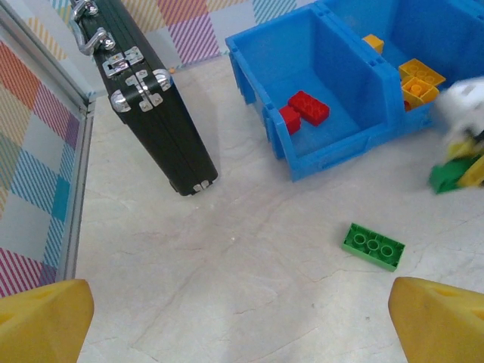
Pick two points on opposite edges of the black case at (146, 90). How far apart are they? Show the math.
Real size ≈ 6.2 cm
Edge pixels: (113, 106), (171, 78)
Apparent size = √((171 − 113)² + (106 − 78)²) = 64 px
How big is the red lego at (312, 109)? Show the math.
Real size ≈ 6.6 cm
Edge pixels: (295, 94), (324, 120)
Apparent size = √((324 − 295)² + (120 − 94)²) = 39 px
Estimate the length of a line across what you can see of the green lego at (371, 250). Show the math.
Real size ≈ 3.6 cm
Edge pixels: (367, 261), (379, 234)
Apparent size = √((379 − 367)² + (261 − 234)²) = 30 px
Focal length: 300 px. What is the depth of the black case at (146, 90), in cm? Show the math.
Depth = focal length × real size ÷ apparent size = 300 × 6.2 ÷ 64 = 29.1 cm
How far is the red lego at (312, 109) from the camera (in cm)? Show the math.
Depth = focal length × real size ÷ apparent size = 300 × 6.6 ÷ 39 = 50.8 cm
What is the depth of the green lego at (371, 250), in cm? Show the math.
Depth = focal length × real size ÷ apparent size = 300 × 3.6 ÷ 30 = 36.0 cm
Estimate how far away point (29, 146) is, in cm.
50.9
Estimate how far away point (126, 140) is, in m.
0.56
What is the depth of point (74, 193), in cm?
56.8
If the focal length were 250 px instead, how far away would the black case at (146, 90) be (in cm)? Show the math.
Depth = focal length × real size ÷ apparent size = 250 × 6.2 ÷ 64 = 24.2 cm
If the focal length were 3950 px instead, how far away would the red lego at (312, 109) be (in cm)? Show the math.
Depth = focal length × real size ÷ apparent size = 3950 × 6.6 ÷ 39 = 668.5 cm
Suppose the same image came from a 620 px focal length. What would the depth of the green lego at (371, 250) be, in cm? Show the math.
Depth = focal length × real size ÷ apparent size = 620 × 3.6 ÷ 30 = 74.4 cm
